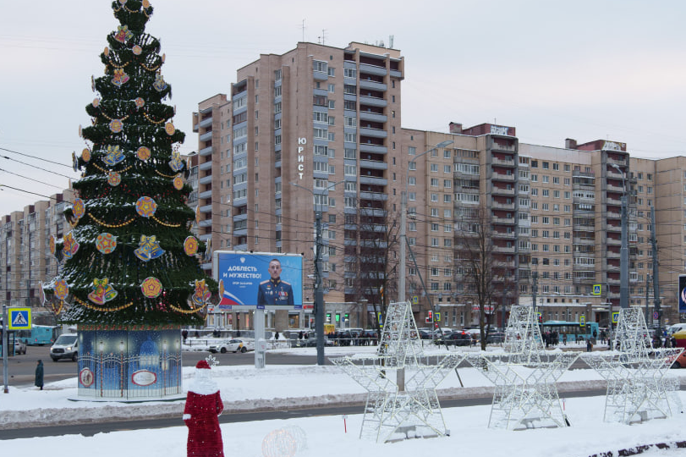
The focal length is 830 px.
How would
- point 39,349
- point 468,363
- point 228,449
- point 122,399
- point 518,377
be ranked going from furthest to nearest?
point 39,349 > point 468,363 > point 122,399 > point 518,377 > point 228,449

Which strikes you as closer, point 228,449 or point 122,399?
point 228,449

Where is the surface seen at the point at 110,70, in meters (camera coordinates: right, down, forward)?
(-7.15, -4.88, 26.03)

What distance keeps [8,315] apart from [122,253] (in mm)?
6523

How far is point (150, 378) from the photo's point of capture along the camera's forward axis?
25.7m

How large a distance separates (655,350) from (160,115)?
16307 mm

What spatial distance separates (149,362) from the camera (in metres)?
25.7

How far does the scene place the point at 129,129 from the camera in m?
25.7

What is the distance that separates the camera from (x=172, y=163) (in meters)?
26.3

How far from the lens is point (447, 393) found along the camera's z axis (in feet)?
99.2

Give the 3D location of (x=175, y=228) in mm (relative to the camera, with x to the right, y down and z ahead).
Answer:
(-5131, -29, 26101)

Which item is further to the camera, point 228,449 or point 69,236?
point 69,236

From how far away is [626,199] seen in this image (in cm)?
2732

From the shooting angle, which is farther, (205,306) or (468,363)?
(468,363)

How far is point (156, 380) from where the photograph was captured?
1015 inches

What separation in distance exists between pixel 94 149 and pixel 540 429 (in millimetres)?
16278

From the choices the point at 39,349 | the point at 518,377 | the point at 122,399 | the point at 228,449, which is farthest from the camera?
the point at 39,349

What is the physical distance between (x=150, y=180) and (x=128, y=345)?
4.97 m

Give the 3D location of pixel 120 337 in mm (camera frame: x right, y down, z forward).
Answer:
(-6556, 3198, 25400)

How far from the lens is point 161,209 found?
25864mm

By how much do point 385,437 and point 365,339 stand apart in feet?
187

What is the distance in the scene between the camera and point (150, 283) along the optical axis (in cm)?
2461

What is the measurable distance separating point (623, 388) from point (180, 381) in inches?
558
